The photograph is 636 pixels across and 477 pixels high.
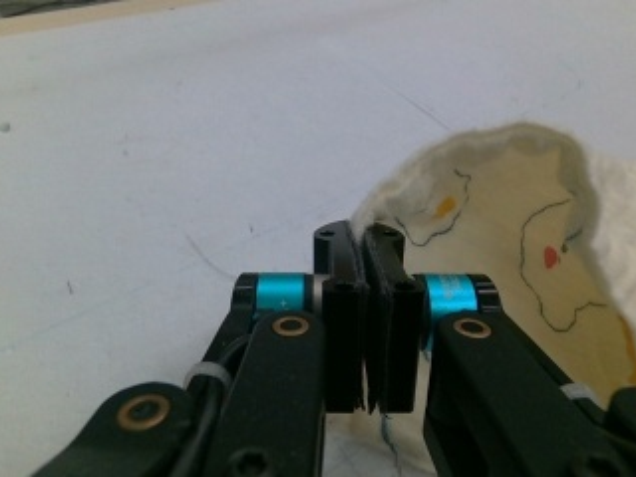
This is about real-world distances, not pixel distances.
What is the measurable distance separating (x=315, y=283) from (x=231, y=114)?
0.16 m

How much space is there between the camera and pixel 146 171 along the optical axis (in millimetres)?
184

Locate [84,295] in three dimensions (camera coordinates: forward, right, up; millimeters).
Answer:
(143, -78, -19)

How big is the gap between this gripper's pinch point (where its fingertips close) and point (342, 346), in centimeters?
3.6

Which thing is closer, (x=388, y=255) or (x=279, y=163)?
(x=388, y=255)

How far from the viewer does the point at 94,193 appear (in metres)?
0.17

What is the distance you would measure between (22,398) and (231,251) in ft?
0.25

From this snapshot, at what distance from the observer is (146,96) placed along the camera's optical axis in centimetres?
22.1

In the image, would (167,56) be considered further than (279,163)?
Yes

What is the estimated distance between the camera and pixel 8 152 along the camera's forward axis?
183 millimetres

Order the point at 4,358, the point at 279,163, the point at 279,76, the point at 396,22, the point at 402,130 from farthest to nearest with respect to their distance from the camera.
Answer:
the point at 396,22 → the point at 279,76 → the point at 402,130 → the point at 279,163 → the point at 4,358

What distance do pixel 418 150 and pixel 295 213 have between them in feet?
0.26

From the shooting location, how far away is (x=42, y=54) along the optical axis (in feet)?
0.78

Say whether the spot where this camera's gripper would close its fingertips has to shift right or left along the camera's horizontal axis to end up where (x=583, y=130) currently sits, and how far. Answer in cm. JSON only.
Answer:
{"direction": "right", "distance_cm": 14.2}

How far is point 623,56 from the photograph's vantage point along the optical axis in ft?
1.04

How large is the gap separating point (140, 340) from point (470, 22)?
0.33 m

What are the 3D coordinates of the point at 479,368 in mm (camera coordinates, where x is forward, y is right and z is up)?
(62, 23, -19)

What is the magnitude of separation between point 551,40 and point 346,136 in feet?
0.70

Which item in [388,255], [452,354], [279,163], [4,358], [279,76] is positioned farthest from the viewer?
[279,76]

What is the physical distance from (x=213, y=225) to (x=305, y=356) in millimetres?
114

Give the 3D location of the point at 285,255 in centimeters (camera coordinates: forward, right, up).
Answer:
(16.2, -1.2, -0.6)

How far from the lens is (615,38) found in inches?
13.32

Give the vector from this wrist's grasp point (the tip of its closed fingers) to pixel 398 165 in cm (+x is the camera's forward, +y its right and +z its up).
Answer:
(9.2, 3.0, 4.2)

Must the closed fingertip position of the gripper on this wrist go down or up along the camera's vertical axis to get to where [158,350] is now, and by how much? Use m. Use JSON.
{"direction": "down", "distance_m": 0.027}

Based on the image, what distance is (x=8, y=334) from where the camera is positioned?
0.13 meters

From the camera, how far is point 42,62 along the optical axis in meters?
0.23

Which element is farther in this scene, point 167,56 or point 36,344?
point 167,56
